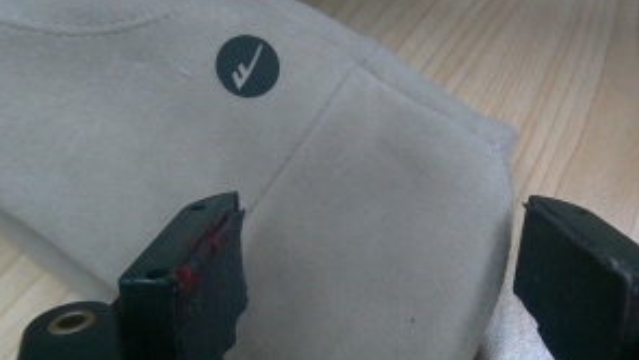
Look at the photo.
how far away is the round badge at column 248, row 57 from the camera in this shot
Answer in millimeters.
Estimated at 114 mm.

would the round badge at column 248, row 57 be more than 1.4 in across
no

